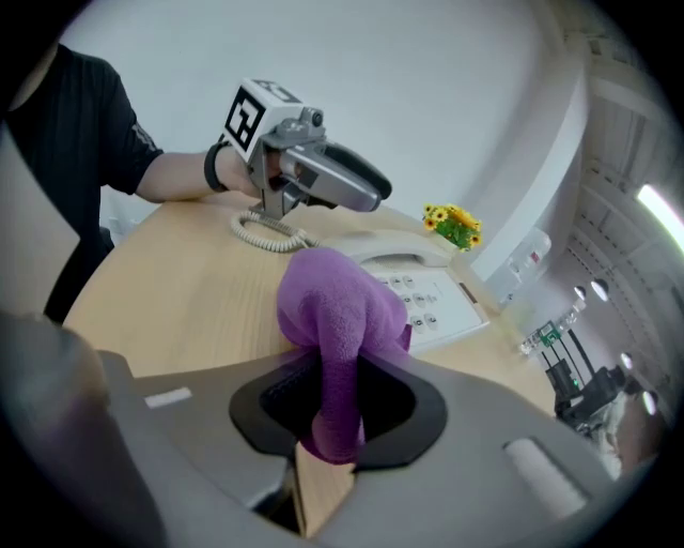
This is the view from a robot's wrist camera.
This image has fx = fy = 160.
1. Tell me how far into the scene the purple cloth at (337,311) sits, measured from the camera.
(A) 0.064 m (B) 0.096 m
(B) 0.096 m
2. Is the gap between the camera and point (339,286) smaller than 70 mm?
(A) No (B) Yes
(A) No
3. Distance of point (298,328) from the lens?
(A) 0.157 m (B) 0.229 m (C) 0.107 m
(C) 0.107 m
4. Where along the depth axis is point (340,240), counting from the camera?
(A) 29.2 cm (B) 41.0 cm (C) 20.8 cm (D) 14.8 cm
(C) 20.8 cm
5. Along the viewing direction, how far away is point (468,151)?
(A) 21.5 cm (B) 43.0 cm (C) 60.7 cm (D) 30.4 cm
(C) 60.7 cm
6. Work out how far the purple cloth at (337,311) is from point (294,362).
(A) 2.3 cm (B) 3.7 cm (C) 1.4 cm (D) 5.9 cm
(B) 3.7 cm
